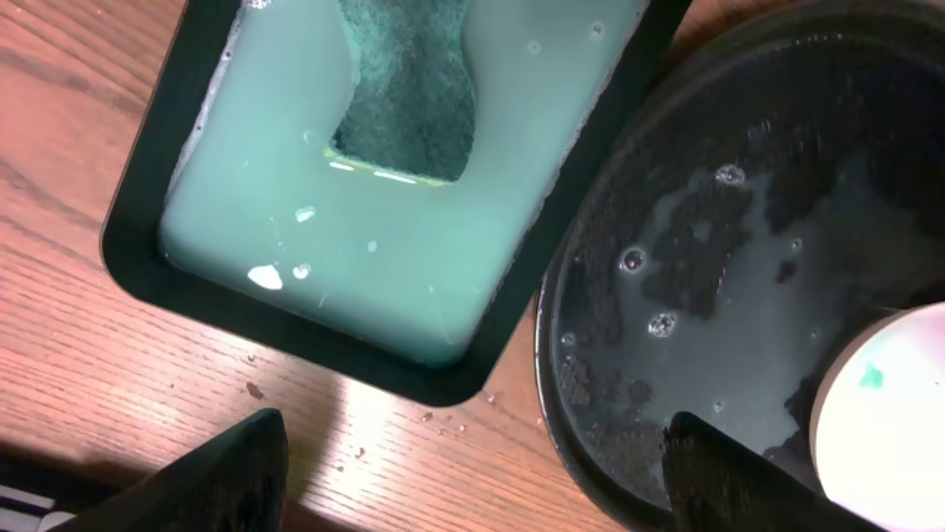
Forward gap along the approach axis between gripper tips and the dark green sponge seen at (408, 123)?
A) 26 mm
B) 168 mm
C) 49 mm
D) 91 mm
B
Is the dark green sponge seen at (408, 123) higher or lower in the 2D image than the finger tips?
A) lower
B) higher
B
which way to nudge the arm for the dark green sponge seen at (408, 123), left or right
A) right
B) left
B
